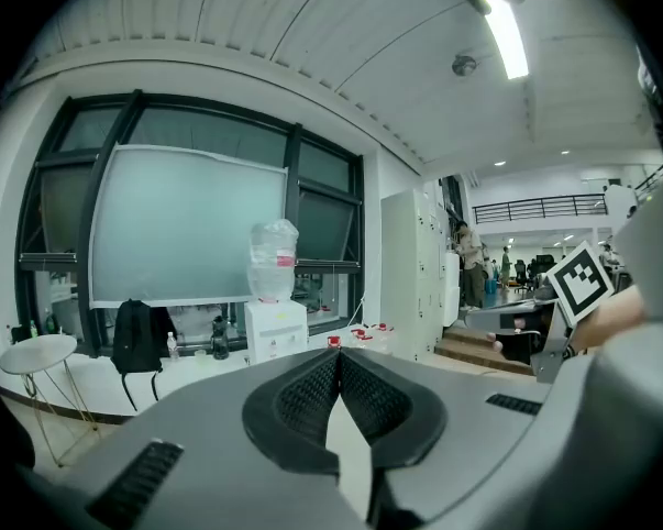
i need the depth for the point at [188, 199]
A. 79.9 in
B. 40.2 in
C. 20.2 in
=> B
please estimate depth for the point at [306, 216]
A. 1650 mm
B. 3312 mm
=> A
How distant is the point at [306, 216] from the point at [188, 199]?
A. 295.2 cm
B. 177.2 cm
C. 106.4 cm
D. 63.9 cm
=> C
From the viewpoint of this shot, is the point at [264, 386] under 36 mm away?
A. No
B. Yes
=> A
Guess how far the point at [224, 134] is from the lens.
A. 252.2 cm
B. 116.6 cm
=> B
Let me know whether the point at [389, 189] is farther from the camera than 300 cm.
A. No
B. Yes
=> A
